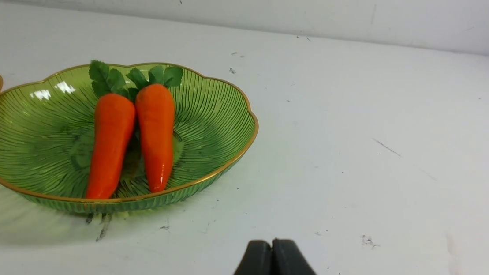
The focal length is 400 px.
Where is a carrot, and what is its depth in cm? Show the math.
Pixel: (154, 105)
Opposite edges: (140, 140), (173, 135)
Size in pixels = √((173 − 140)² + (140 − 135)²) = 33 px
True size ≈ 3.1 cm
Depth = focal length × true size ÷ size in pixels = 400 × 3.1 ÷ 33 = 37.6 cm
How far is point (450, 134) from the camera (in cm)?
48.7
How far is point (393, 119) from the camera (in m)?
0.508
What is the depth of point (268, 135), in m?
0.457
